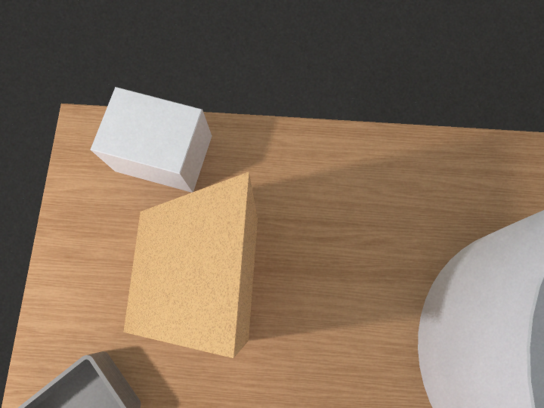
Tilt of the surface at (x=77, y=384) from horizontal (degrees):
0°
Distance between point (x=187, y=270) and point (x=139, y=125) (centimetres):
15 cm
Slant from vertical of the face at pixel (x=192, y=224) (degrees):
37°
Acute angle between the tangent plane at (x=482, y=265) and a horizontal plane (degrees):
88°
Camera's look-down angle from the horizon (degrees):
76°
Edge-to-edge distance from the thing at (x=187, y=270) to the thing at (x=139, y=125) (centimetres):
2 cm
